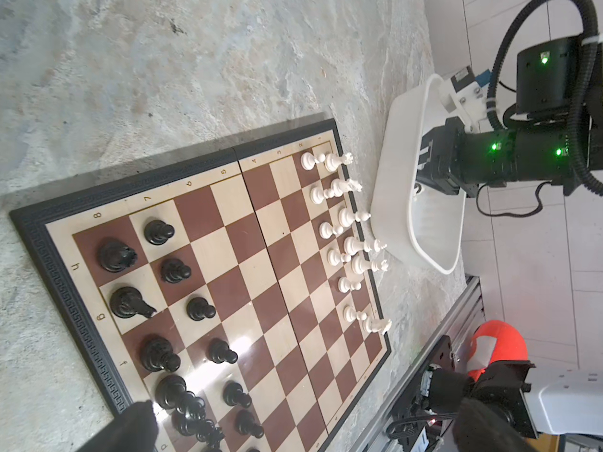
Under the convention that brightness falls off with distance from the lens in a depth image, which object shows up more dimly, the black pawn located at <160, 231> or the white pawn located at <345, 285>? the white pawn
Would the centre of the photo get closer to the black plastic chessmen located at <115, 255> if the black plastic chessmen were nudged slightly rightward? yes
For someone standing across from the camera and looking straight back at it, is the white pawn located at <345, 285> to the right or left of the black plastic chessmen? left
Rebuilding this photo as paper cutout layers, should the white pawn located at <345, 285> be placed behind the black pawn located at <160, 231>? yes
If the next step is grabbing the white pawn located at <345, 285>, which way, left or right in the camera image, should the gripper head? right
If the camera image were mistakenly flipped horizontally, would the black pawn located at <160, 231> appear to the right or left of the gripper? right
